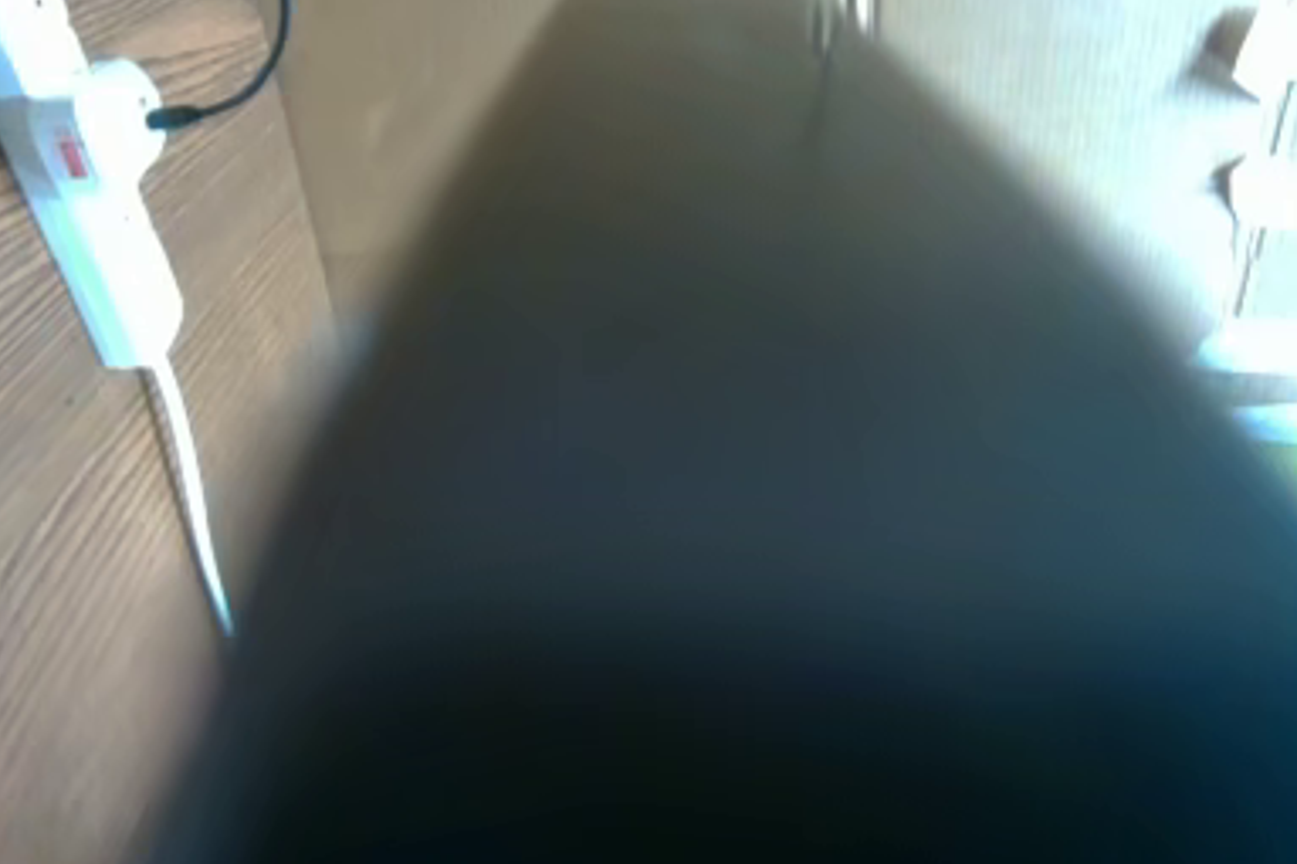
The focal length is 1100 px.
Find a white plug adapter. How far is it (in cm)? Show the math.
Pixel: (66, 110)
Edge pixels: (18, 176), (144, 117)
Apparent size = √((144 − 18)² + (176 − 117)²) = 139 px
Real size ≈ 6.3 cm
Distance from the camera = focal length × real size ÷ apparent size = 1100 × 6.3 ÷ 139 = 49.9 cm
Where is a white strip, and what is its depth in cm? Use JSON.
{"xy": [157, 371], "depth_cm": 61.3}
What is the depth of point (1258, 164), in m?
0.826
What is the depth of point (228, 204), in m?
0.734
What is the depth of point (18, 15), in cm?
46.9
